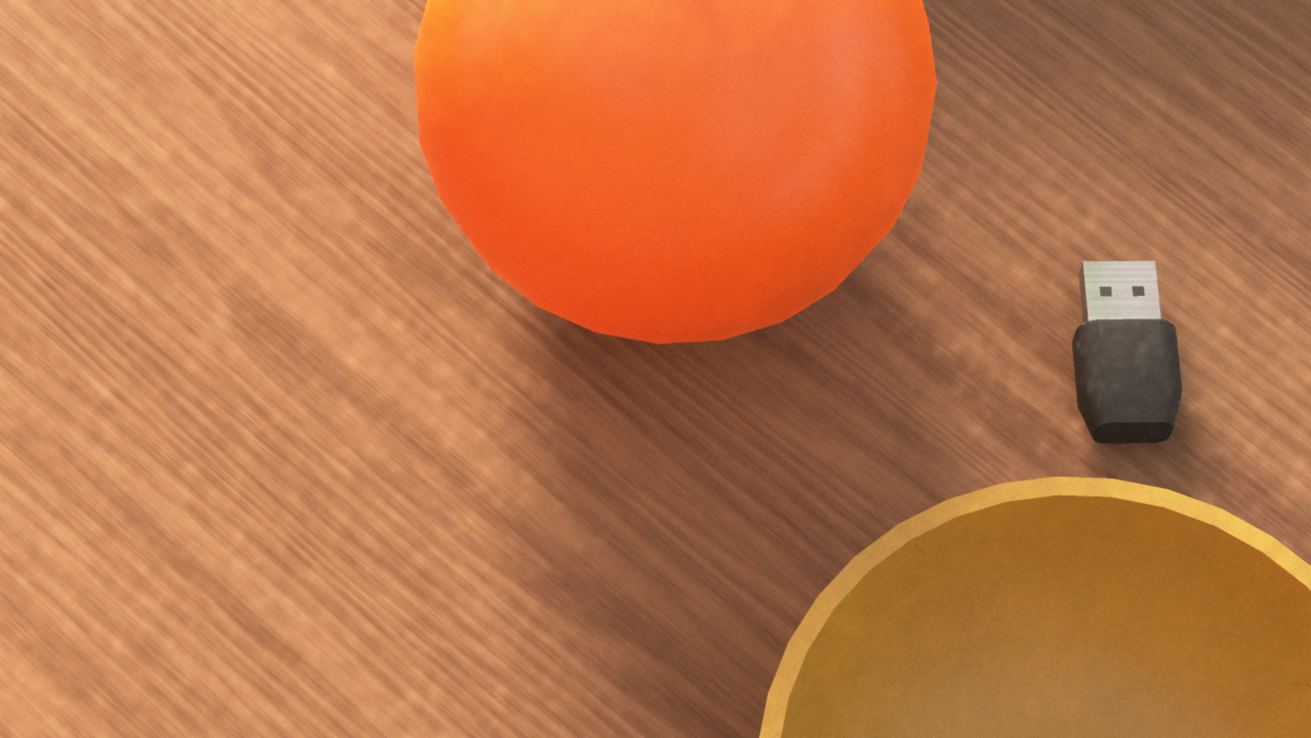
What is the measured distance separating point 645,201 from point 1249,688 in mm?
118

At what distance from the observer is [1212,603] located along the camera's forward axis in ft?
1.603

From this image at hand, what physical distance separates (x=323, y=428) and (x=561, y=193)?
0.226 feet

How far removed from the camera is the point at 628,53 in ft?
1.523

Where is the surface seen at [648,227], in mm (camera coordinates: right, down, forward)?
(-1, -21, 470)

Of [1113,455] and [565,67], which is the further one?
[1113,455]

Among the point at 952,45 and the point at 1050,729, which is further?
the point at 952,45

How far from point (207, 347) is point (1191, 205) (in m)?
0.164

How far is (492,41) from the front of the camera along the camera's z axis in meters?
0.473

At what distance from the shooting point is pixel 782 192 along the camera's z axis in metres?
0.470

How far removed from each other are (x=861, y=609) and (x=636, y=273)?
6.0 centimetres

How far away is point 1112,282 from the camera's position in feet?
1.716

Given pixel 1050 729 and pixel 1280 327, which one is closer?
pixel 1050 729

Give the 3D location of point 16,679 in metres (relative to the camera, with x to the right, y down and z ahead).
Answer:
(-0.098, 0.047, 0.496)

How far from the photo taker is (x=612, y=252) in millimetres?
474

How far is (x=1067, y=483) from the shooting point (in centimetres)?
48.1

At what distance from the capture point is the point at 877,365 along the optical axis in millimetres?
524
